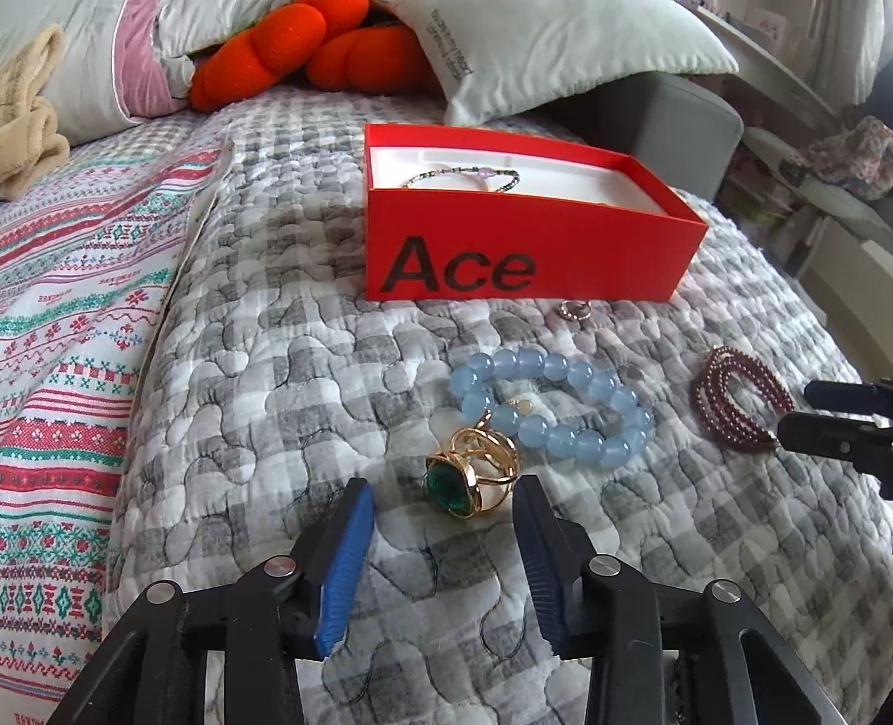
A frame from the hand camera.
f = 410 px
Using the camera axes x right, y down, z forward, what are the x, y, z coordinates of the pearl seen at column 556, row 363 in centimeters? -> [4.6, -0.5, 17.0]
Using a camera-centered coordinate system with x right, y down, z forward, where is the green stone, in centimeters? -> [-0.1, 3.1, 11.9]
